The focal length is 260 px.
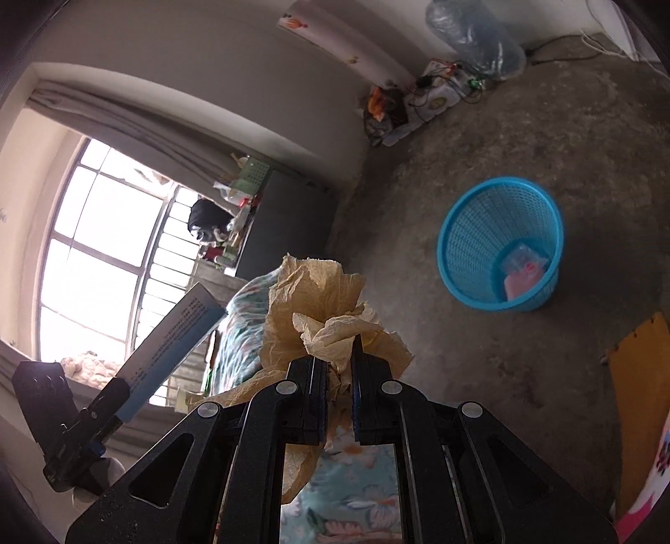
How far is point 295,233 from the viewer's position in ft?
4.024

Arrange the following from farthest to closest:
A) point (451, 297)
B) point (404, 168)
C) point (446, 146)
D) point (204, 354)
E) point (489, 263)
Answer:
point (204, 354)
point (404, 168)
point (446, 146)
point (451, 297)
point (489, 263)

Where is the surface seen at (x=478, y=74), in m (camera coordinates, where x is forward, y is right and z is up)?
(0.667, 0.536, 0.788)

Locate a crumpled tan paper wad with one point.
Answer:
(323, 310)

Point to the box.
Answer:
[176,331]

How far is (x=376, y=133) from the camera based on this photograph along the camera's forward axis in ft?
3.241

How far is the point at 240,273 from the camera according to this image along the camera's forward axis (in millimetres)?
1098

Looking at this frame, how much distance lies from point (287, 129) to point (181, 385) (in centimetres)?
264.7

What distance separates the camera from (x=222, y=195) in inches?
48.48

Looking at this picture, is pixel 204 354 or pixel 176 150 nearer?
pixel 176 150

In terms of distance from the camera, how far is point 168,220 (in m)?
1.982

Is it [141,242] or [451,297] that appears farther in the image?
[141,242]

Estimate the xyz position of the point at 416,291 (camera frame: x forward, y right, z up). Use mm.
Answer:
(750, 225, -49)

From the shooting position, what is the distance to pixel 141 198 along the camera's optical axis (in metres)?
1.916

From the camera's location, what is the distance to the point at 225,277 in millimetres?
2362

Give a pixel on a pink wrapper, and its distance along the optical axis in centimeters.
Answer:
(521, 271), 46.3 centimeters

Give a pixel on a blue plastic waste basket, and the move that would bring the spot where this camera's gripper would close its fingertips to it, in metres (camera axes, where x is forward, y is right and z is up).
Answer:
(469, 234), offset (0.347, 0.260, 0.121)

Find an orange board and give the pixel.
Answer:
[641, 398]

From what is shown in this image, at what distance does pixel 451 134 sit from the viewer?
0.804 m

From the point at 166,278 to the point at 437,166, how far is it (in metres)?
2.400

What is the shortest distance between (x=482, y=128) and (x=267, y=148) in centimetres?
101.0

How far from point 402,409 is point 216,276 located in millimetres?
2571
